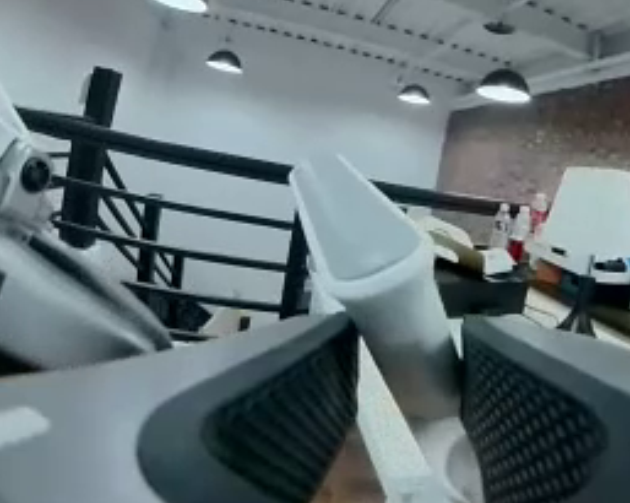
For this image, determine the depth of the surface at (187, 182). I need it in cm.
Its depth is about 527.8 cm.
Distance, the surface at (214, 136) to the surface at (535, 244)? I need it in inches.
Somewhere around 194.3 in.
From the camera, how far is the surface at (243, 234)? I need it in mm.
Estimated at 5750 mm.
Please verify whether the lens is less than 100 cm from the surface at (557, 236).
yes
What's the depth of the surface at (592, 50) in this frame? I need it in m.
It's roughly 2.924 m from the lens.
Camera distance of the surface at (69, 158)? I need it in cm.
Maybe 222.1 cm.
